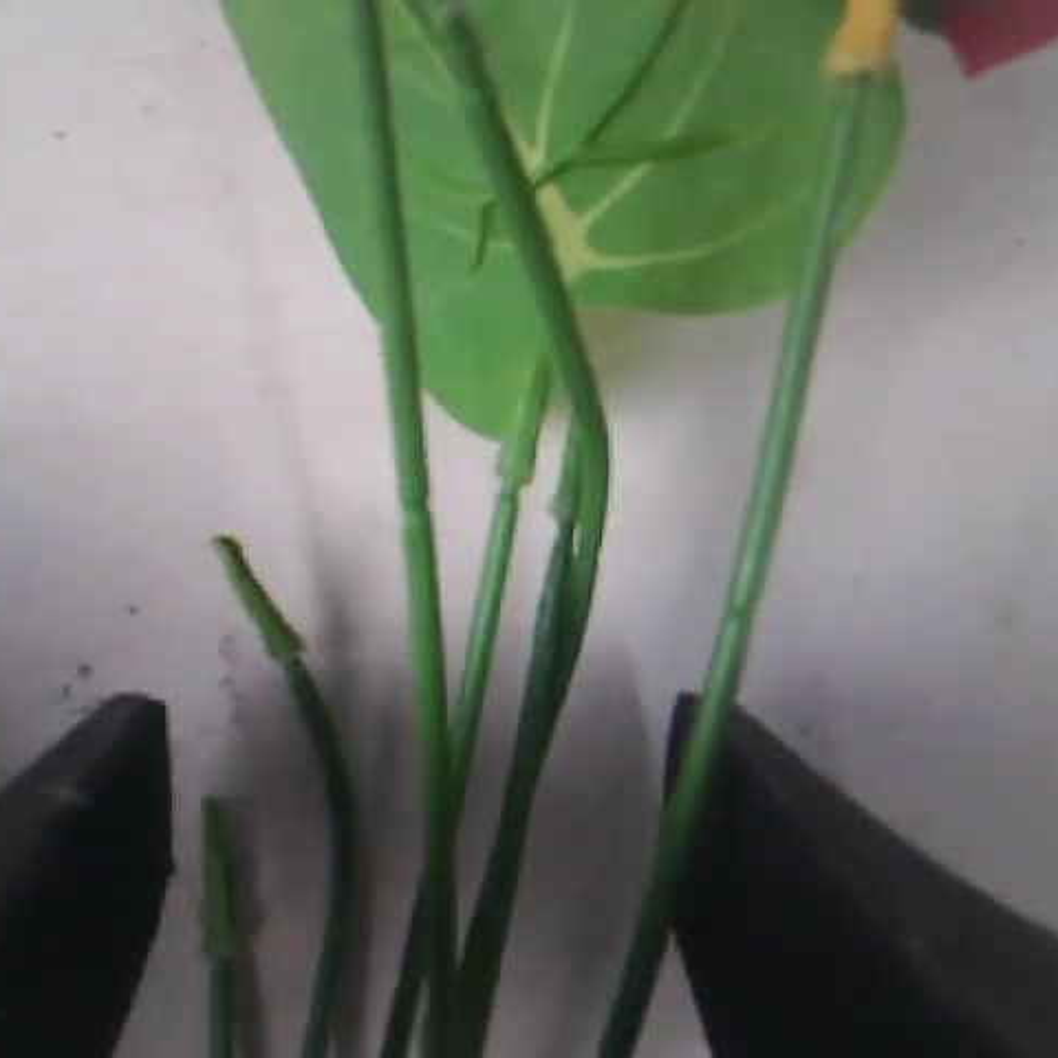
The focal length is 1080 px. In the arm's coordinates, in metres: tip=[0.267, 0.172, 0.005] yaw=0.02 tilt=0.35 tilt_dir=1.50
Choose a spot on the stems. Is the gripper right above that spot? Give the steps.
Stems: at (426, 662)
Going straight down, the gripper lands at: (414, 730)
Offset right in the image ≈ 0.001 m
Offset up in the image ≈ 0.009 m
Image right, in the arm's axes = (cos(yaw), sin(yaw)) = (cos(0.02), sin(0.02)) = (1.000, 0.020)
Image up, in the arm's axes = (-sin(yaw), cos(yaw)) = (-0.020, 1.000)
Move = offset right · image right + offset up · image up = 0.001 · (1.000, 0.020) + 0.009 · (-0.020, 1.000) = (0.001, 0.009) m
Goal = tip + move = (0.267, 0.172) + (0.001, 0.009) = (0.268, 0.181) m
Distance to move = √(0.001² + 0.009²) = 0.009 m
Lined up (within 0.02 m)? 0.009 < 0.02, so yes
